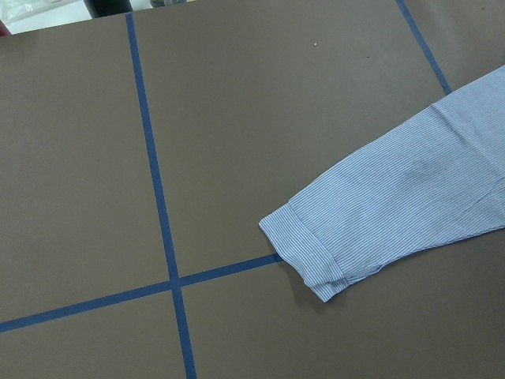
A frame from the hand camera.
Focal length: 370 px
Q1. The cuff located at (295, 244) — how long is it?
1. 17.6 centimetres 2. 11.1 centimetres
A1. 2

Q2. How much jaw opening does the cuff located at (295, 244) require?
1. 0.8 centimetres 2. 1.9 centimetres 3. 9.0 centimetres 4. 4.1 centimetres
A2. 4

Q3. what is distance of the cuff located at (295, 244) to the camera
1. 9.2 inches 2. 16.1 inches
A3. 2

